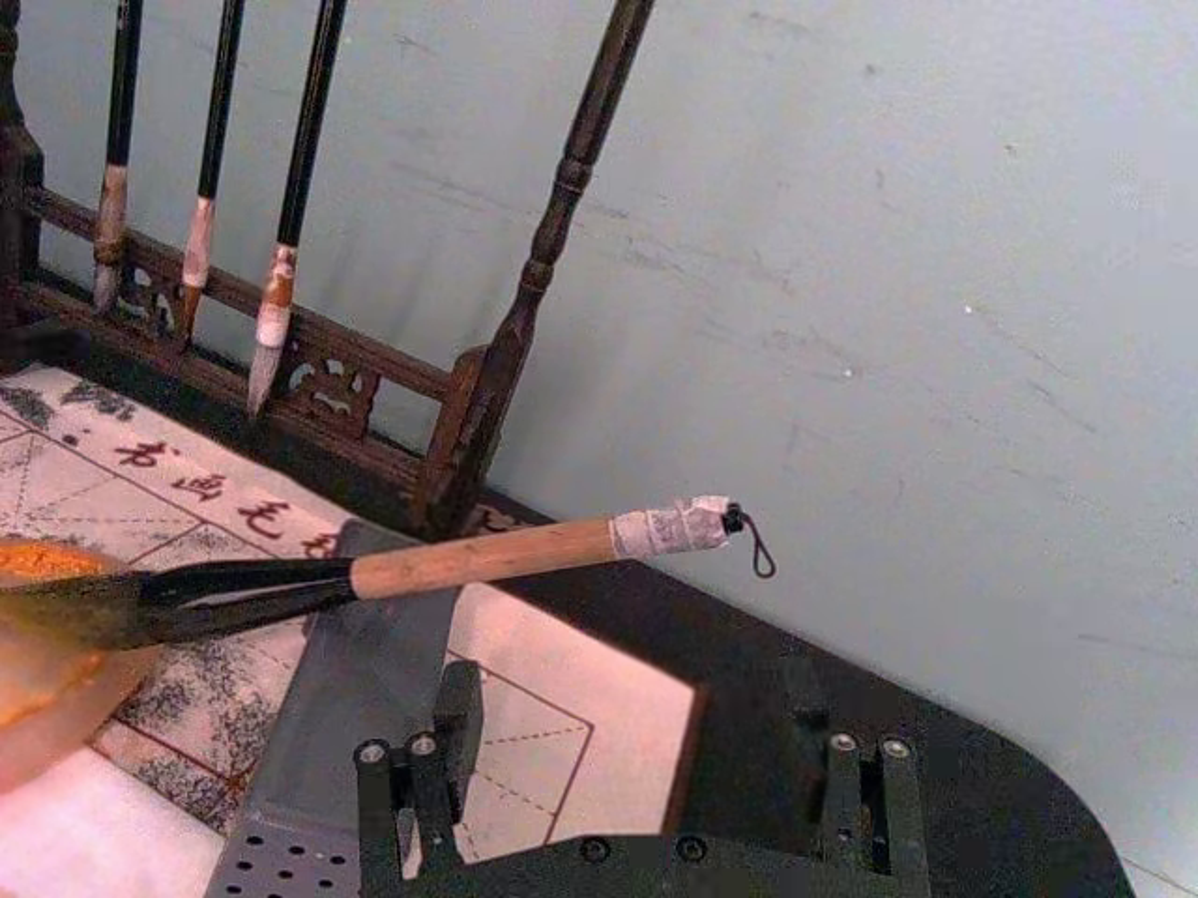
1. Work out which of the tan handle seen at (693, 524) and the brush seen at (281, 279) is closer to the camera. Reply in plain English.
Of the tan handle seen at (693, 524) and the brush seen at (281, 279), the camera is closer to the tan handle.
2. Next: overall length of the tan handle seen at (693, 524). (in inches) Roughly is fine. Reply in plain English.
In the real world, the longest dimension of the tan handle seen at (693, 524) is about 4 in.
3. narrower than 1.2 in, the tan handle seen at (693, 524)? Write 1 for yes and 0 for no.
1
